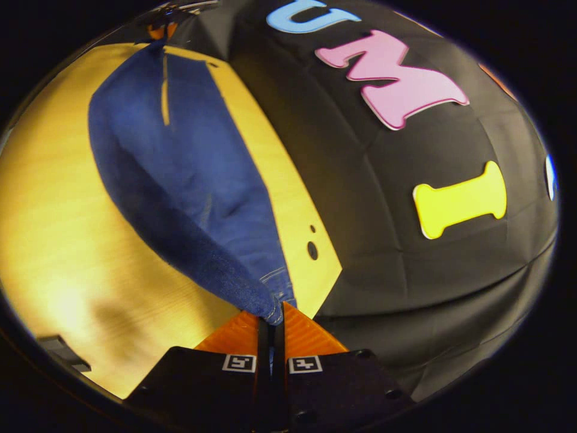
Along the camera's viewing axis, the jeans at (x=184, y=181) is 24.8 cm out.
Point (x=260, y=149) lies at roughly 48.5 cm from the camera.
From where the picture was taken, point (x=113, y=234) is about 14.0 cm away.
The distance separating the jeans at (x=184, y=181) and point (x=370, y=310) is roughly 71.8 cm.
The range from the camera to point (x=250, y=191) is 36.5 cm.
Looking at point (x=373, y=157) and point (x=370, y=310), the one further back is point (x=370, y=310).
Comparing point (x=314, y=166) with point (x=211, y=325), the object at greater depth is point (x=314, y=166).
